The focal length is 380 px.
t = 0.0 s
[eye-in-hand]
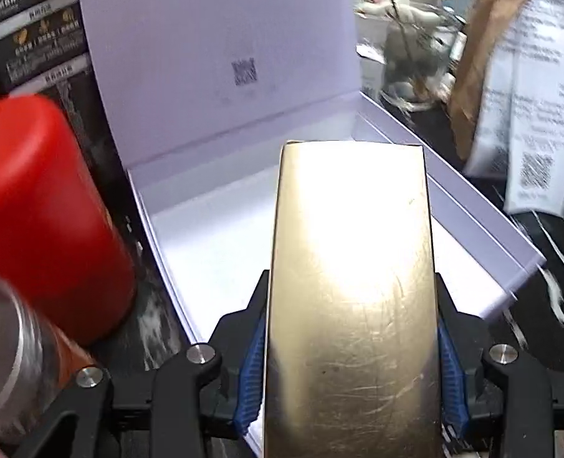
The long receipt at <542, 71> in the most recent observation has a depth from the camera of 25.4 cm.
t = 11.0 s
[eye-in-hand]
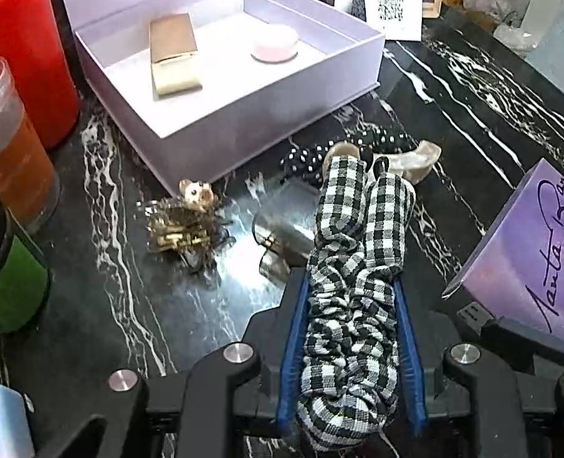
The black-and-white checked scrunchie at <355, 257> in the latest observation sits 11.3 cm from the camera.
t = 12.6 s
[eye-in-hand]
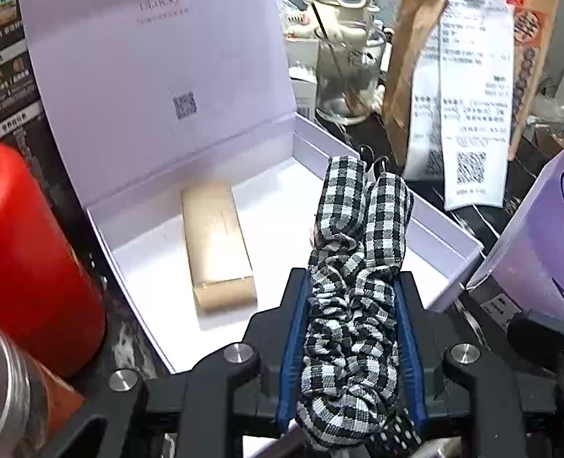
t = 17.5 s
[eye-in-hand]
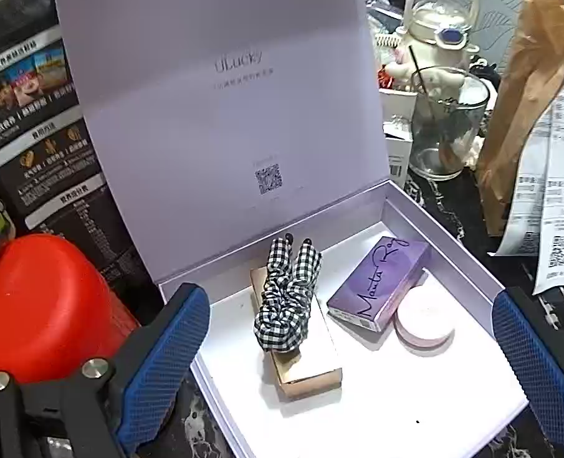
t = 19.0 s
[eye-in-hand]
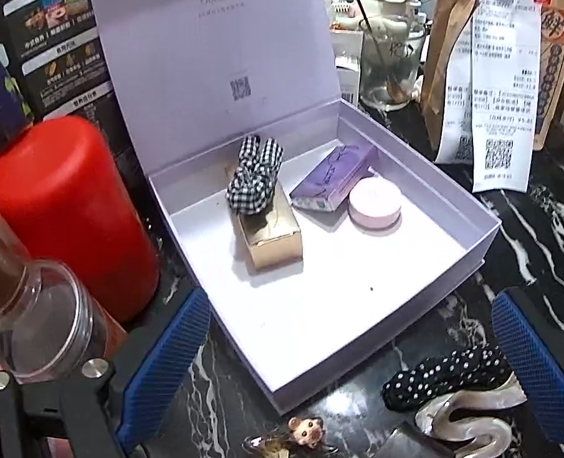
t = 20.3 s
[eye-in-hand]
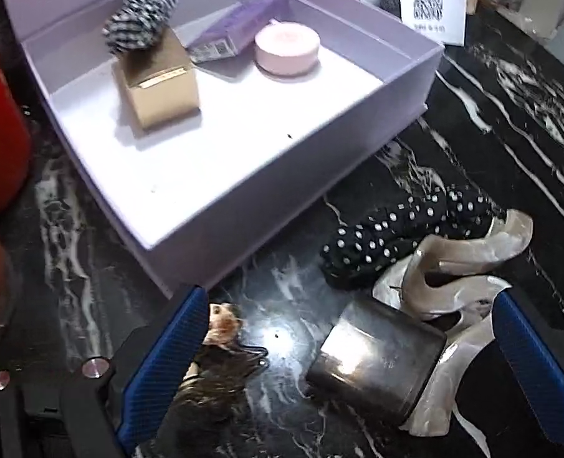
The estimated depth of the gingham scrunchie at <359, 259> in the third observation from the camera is 11.2 cm.
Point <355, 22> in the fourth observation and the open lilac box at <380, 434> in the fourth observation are 31.0 cm apart.
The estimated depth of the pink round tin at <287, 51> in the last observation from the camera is 25.6 cm.
